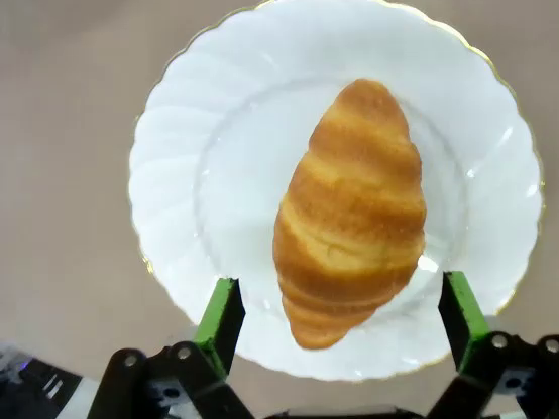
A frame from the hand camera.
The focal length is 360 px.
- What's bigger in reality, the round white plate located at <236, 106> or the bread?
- The round white plate
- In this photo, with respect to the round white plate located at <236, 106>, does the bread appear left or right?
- Right
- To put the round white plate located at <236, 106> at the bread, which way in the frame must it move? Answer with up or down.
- Down
